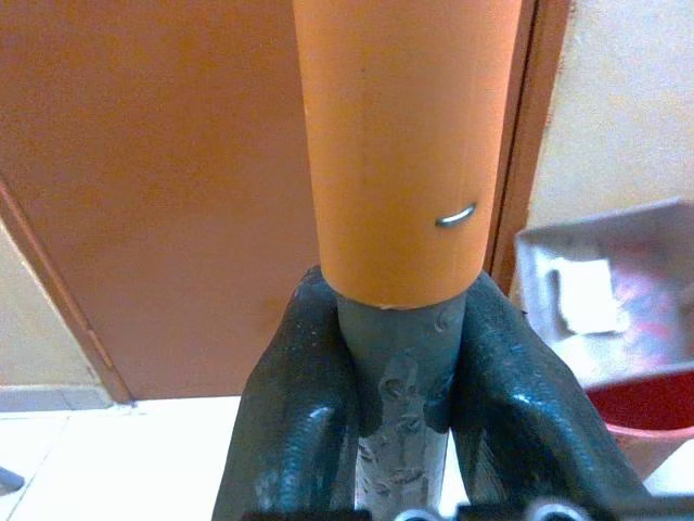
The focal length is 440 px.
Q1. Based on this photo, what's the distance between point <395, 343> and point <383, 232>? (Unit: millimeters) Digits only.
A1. 17

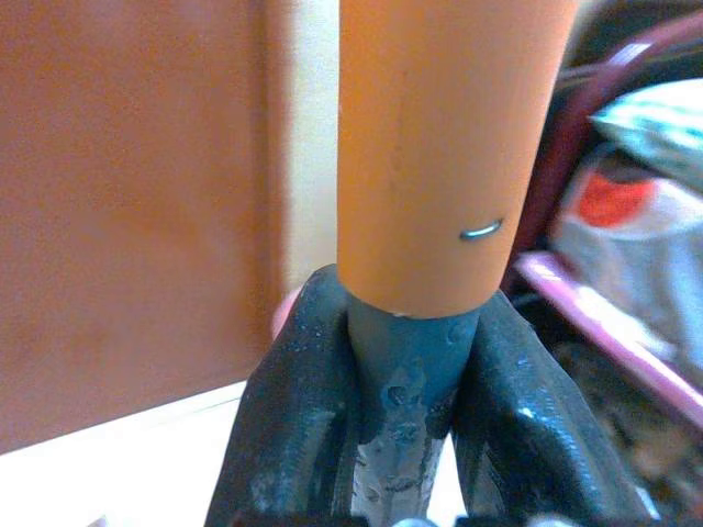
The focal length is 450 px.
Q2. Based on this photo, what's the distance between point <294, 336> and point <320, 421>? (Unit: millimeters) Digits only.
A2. 14

